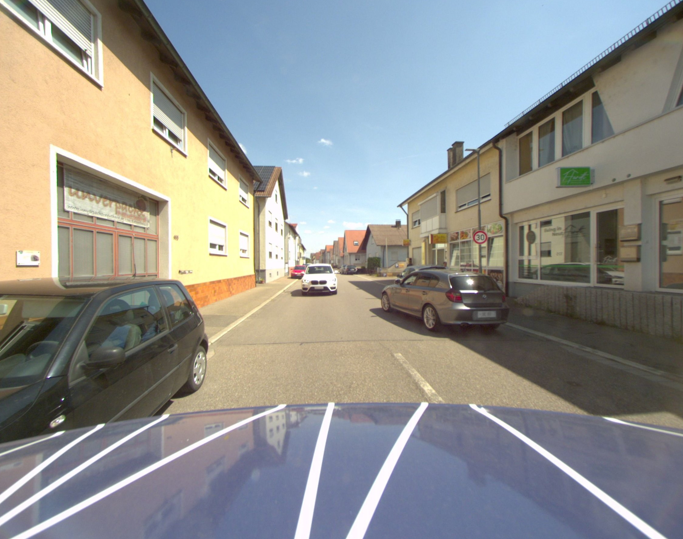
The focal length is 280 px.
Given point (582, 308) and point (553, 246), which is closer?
point (582, 308)

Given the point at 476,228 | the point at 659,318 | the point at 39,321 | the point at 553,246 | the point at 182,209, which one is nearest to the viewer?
the point at 39,321

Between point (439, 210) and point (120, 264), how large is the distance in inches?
621

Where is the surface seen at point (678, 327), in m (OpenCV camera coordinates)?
(6.31, 1.09, 5.43)

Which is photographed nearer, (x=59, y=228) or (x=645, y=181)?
(x=59, y=228)

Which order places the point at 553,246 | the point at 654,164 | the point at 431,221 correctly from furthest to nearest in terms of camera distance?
the point at 553,246
the point at 431,221
the point at 654,164

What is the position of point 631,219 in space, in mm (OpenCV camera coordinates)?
(7160, -1245, 7067)

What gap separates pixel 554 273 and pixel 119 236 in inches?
510

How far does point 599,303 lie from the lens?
694 centimetres

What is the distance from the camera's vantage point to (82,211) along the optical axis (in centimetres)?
499

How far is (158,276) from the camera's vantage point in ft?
24.1

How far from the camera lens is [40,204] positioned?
3944 mm

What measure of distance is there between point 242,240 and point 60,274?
10825 mm

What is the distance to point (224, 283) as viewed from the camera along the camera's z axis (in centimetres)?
1172

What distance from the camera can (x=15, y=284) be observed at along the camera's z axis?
3.64 metres

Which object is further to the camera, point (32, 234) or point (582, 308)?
point (582, 308)

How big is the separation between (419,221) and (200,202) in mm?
16893

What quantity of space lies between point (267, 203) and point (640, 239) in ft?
66.9

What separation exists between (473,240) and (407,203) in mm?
11381

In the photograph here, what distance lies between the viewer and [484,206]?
523 inches

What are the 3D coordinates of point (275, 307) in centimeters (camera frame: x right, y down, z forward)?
(-269, 152, 1111)

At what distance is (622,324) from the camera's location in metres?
6.42

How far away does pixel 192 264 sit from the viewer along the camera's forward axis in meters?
8.93
